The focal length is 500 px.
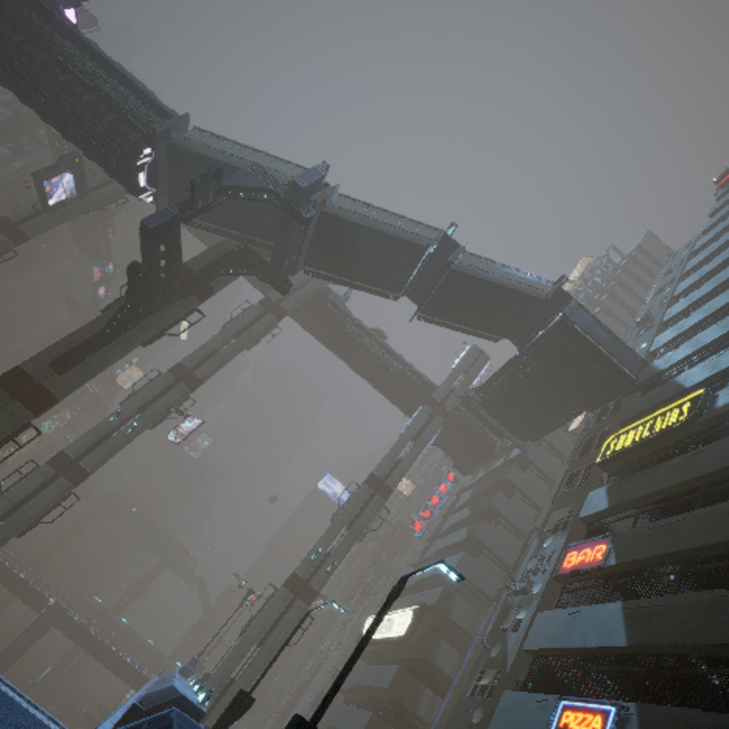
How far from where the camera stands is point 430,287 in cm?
2918

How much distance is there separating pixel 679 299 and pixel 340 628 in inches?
2233

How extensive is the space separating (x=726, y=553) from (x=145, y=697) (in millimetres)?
17112

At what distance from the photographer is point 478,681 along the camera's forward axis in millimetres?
20178

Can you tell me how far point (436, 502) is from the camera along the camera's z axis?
160 ft

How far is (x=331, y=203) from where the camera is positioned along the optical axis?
85.5 ft

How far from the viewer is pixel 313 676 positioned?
5812 centimetres

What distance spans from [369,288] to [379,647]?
26.4m

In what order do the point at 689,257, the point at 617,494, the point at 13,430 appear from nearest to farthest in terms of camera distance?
the point at 617,494, the point at 13,430, the point at 689,257

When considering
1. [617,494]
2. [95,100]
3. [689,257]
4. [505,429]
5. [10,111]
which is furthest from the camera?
[10,111]

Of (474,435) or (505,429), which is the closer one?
(505,429)

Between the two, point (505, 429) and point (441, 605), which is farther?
point (505, 429)

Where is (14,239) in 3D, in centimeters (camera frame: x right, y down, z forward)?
(-2346, -829, 3747)

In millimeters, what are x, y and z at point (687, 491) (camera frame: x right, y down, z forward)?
(10811, 4221, 15308)

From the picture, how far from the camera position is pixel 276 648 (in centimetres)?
2927

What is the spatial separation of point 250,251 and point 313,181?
6.40m

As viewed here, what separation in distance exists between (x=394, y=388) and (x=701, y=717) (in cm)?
3762

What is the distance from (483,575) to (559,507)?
11893mm

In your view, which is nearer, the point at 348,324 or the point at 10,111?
the point at 348,324

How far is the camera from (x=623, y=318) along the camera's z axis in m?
54.4

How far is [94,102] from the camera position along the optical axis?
2472 cm

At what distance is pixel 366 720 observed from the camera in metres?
28.1

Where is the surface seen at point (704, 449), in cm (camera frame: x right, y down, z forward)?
(1155, 286, 1559)
